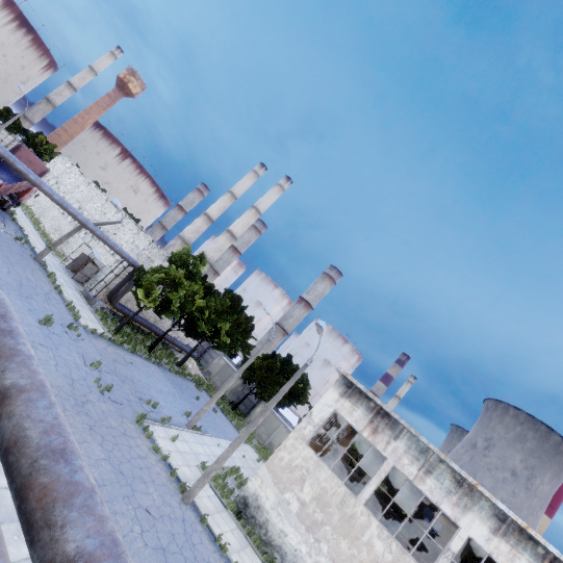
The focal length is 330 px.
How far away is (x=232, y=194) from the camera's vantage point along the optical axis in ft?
202

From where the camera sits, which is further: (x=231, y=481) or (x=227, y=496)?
(x=231, y=481)

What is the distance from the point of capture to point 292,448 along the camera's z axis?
1936 cm

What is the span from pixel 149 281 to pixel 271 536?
1934 cm

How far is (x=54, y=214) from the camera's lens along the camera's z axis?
3912cm

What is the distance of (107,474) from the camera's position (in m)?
12.6

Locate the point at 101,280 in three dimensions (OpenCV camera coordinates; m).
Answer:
(-16.43, -0.08, 29.95)

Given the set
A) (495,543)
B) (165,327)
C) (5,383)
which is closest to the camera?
(5,383)

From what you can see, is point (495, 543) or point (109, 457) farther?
point (495, 543)

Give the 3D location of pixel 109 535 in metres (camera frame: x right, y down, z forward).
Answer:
(-1.42, 2.09, 2.70)

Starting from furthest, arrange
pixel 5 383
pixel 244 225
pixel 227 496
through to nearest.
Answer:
pixel 244 225, pixel 227 496, pixel 5 383

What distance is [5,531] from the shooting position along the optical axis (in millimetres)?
7942

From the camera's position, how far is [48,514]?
266 centimetres

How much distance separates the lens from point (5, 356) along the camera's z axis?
370cm

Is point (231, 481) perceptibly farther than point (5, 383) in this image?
Yes

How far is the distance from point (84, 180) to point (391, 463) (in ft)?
145

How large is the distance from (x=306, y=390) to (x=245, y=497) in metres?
27.6

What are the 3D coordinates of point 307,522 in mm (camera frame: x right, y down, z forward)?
(1327, 12672, 17433)

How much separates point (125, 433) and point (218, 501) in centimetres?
652

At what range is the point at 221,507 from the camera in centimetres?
1785

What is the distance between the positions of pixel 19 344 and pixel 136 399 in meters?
18.9

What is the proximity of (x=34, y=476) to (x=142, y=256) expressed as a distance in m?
32.5

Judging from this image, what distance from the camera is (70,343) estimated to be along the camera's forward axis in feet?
63.5
